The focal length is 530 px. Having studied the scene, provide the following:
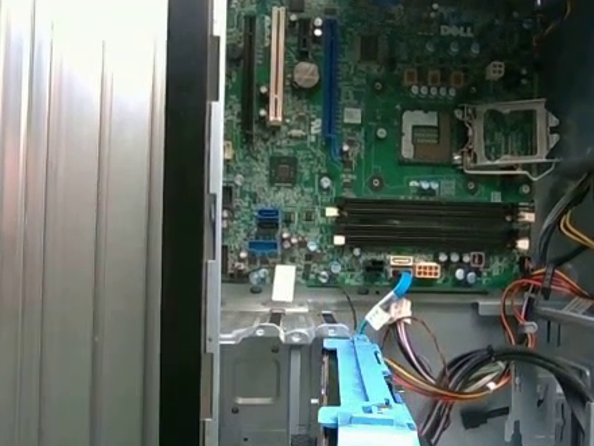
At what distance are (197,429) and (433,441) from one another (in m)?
0.182

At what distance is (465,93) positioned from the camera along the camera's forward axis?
417mm

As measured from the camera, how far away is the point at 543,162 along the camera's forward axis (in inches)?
15.38

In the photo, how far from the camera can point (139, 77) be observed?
17.17 inches

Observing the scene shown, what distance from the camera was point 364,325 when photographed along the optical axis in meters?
0.359

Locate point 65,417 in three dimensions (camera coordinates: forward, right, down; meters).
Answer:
(0.425, -0.184, 0.155)

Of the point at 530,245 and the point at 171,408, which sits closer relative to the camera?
the point at 171,408

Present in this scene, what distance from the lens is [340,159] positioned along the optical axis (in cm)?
41.5

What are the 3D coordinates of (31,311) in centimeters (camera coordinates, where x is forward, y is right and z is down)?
(42.8, -20.9, 7.1)

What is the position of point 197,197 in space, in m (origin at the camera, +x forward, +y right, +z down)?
(0.256, -0.047, -0.012)

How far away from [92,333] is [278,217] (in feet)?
0.578

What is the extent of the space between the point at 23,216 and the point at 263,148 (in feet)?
0.646

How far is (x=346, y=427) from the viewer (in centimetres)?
12.8

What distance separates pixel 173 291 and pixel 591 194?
350mm

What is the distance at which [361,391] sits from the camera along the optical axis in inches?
6.44

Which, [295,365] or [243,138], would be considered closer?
[295,365]

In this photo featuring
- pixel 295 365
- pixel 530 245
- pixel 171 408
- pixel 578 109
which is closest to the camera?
pixel 171 408

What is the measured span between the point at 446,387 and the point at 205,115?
0.242 meters

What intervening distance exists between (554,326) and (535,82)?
19.1 cm

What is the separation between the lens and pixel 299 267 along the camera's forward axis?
0.411 meters

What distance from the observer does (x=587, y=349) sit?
12.82 inches

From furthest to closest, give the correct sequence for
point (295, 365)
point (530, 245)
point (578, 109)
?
point (530, 245), point (578, 109), point (295, 365)
